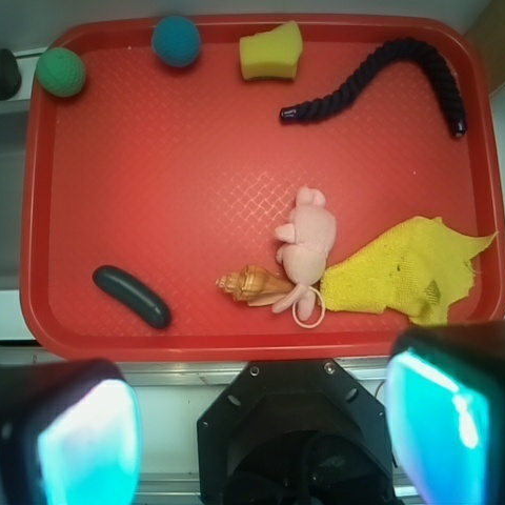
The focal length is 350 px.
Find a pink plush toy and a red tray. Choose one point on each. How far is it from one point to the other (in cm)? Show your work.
Pink plush toy: pixel (306, 247), depth: about 26.6 cm
Red tray: pixel (158, 169), depth: about 30.2 cm
Gap across the image: about 14.3 cm
Depth gap = 30.2 - 26.6 = 3.6 cm
Distance = sqrt(gap across the image^2 + depth gap^2) = sqrt(14.3^2 + 3.6^2) = 14.7 cm
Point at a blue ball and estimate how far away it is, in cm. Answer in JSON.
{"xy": [176, 40], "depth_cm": 28.3}
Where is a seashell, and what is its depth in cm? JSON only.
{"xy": [253, 285], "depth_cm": 26.6}
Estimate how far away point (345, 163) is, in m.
0.303
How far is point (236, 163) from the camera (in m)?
0.303
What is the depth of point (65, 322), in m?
0.288
